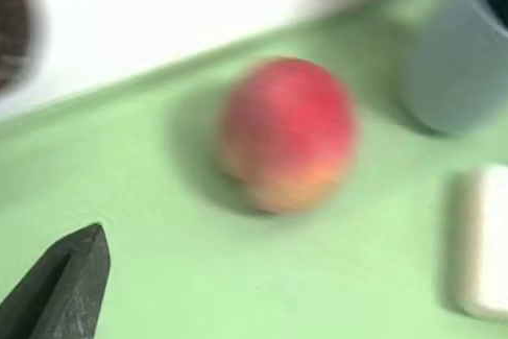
Query: Would a 10 cm slot accommodate the pink-red peach seen at x=290, y=124 widthwise?
Result: yes
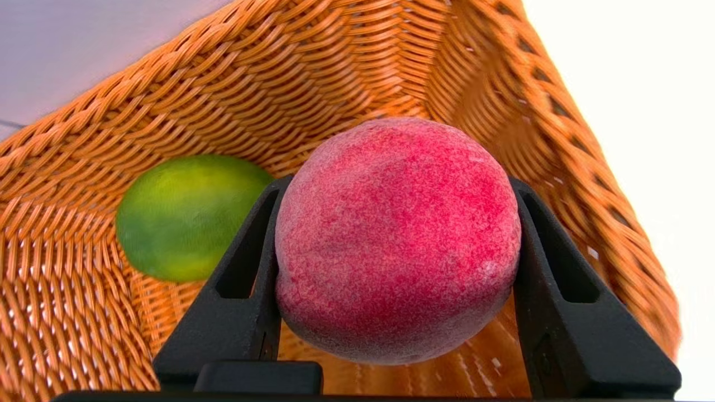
Query: Would a 3 cm slot accommodate the peach seen at x=398, y=226 widthwise?
Result: no
